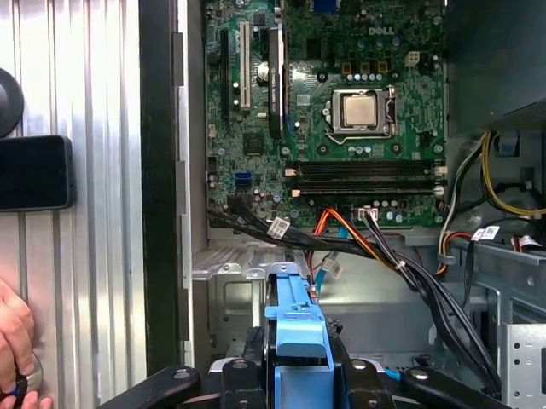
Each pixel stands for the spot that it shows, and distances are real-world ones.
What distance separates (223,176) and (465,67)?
10.11 inches

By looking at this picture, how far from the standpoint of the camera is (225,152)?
0.348 meters

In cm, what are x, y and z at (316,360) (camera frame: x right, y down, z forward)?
(1.5, 5.3, 11.7)

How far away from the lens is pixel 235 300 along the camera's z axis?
1.199ft

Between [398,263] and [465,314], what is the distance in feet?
0.205

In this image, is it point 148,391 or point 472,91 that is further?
point 472,91

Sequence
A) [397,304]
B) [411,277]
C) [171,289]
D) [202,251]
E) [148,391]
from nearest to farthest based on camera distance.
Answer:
[148,391] < [171,289] < [411,277] < [202,251] < [397,304]

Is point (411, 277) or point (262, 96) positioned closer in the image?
point (411, 277)

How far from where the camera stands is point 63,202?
0.356m

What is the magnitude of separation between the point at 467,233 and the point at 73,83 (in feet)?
1.433

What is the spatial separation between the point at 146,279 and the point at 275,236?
0.118m

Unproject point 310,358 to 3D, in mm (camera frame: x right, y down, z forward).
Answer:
(13, 52, 117)

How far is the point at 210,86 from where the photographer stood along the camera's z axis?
34.9 cm

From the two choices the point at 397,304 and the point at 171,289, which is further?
the point at 397,304

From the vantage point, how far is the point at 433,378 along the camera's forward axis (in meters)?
0.101

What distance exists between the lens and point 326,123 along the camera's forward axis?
1.136ft

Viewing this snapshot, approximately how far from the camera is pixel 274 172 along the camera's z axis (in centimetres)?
34.7

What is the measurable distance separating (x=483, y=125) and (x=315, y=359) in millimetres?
286

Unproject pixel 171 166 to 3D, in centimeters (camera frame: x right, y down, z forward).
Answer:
(-5.8, -2.4, 19.3)

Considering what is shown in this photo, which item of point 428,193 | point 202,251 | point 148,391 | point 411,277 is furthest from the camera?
point 428,193

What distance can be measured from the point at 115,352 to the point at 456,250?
37.5cm

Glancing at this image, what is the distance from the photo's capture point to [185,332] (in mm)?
200

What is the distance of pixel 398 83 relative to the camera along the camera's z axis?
34.4 cm
